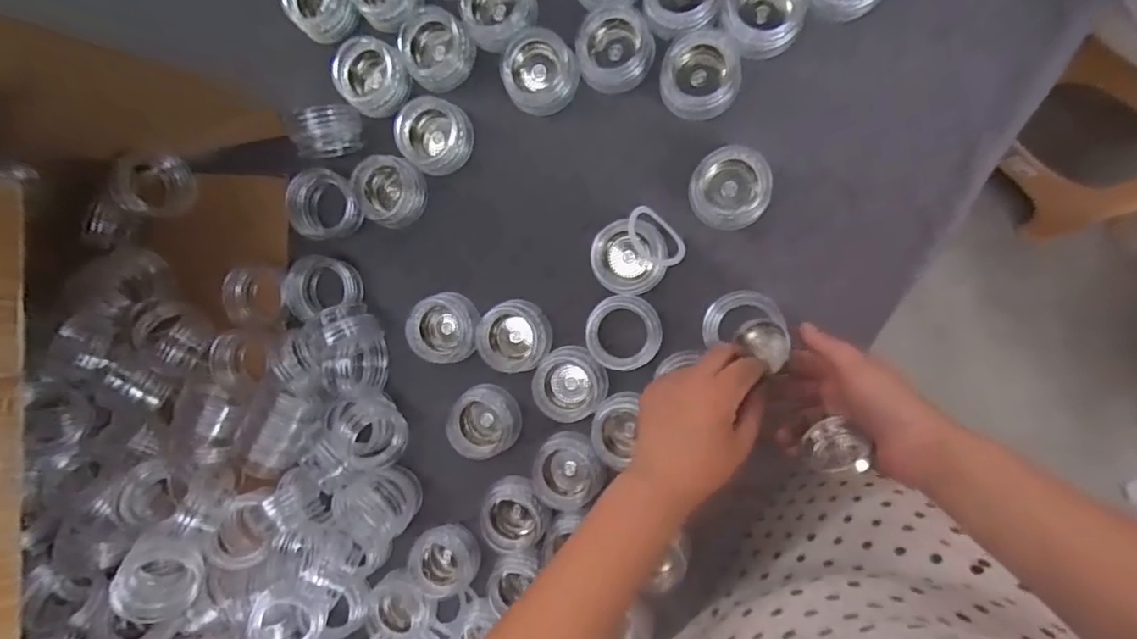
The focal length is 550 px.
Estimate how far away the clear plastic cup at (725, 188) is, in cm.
45.9
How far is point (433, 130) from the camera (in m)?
0.482
